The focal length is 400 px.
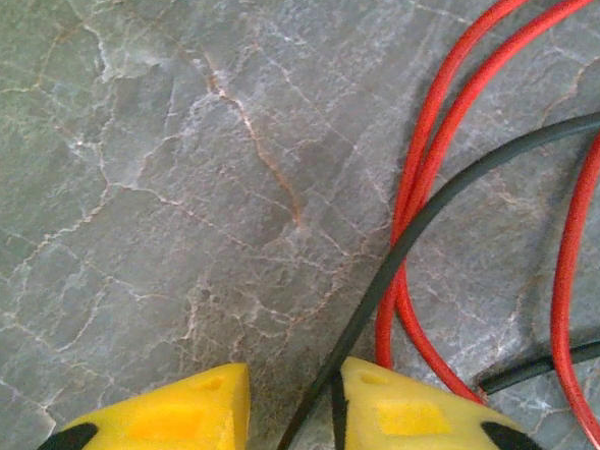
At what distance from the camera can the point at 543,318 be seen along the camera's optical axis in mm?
93

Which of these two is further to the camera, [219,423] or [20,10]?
[20,10]

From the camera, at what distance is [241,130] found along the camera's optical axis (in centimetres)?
8.8

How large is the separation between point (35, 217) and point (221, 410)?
6.2cm

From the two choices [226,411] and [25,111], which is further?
[25,111]

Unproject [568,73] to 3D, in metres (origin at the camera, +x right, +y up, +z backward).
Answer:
(0.058, 0.033, -0.088)

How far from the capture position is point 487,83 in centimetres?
8.8

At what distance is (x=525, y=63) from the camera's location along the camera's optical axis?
0.09m

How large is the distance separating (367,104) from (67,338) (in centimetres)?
8.7

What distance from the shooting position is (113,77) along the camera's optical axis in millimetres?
87

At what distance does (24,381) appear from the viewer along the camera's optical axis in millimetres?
92

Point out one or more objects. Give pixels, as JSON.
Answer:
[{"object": "black cable", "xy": [404, 235]}]

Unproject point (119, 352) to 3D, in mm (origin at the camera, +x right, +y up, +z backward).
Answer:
(-42, -30, -92)

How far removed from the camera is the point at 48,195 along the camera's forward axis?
0.09 m

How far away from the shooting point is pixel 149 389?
0.305 ft

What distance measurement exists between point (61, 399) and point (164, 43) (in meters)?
0.09

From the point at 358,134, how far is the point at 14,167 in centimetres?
7.7
